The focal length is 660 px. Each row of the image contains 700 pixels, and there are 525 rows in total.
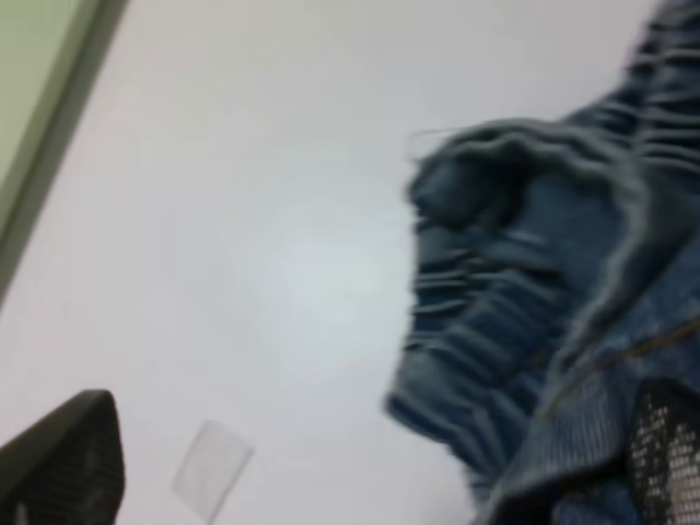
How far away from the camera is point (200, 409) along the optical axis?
0.227 m

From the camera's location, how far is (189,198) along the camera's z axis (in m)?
0.251

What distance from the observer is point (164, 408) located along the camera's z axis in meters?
0.233

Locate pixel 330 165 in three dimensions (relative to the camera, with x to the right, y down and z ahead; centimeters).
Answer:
(-0.8, -3.4, 23.3)

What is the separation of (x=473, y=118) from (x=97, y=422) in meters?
0.158

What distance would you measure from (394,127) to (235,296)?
80 millimetres

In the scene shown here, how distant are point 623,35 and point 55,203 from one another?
0.725ft

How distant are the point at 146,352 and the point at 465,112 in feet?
0.459

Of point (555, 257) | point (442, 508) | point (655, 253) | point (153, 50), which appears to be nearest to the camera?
point (655, 253)

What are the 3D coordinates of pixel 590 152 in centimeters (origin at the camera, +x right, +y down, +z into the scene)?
(4.8, -2.2, 13.6)

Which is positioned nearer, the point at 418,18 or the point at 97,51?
the point at 418,18

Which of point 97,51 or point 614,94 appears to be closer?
point 614,94

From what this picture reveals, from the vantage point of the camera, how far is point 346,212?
226 millimetres

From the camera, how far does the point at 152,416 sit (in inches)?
9.19

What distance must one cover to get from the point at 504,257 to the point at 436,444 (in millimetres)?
63

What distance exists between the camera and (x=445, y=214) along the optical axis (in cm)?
16.9

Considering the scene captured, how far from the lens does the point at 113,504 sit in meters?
0.102

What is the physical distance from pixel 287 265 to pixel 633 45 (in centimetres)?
13.0

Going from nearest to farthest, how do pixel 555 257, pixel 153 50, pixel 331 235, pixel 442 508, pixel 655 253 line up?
pixel 655 253, pixel 555 257, pixel 442 508, pixel 331 235, pixel 153 50

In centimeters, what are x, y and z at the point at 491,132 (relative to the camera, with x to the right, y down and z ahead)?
(3.1, -3.0, 15.2)

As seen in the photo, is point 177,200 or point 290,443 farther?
point 177,200

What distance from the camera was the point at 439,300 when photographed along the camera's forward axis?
0.189m

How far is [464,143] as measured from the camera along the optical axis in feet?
0.513
